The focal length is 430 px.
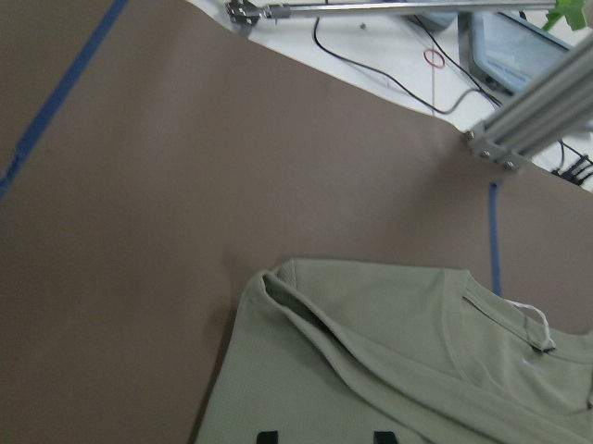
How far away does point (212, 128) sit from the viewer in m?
0.348

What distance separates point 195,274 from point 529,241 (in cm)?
34.1

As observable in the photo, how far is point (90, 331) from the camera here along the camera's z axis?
25.2cm

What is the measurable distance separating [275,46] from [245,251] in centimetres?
37.6

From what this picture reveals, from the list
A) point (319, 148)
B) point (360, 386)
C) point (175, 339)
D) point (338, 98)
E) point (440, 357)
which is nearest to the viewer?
point (175, 339)

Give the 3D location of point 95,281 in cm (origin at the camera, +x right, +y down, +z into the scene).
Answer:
(-12.4, 3.5, 26.5)

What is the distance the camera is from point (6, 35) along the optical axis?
314 mm

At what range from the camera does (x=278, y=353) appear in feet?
0.948

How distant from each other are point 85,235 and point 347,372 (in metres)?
0.196

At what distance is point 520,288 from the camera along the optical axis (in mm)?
406

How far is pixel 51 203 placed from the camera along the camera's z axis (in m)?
0.275

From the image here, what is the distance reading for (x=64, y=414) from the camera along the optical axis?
230 mm

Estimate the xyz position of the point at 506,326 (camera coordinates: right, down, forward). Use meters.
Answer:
(0.183, 0.090, 0.377)

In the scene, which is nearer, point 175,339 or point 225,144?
point 175,339

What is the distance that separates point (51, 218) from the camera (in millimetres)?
271

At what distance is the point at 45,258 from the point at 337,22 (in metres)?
0.563

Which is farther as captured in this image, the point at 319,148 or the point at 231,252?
the point at 319,148

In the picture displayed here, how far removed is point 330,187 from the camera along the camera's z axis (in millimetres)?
370

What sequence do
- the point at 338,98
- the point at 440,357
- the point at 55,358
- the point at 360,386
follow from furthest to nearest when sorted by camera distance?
the point at 338,98 → the point at 440,357 → the point at 360,386 → the point at 55,358

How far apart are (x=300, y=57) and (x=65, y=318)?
46.8 centimetres

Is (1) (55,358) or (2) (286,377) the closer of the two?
(1) (55,358)

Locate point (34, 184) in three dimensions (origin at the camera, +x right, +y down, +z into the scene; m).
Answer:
(-0.168, -0.026, 0.276)

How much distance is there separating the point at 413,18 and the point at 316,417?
0.696 metres
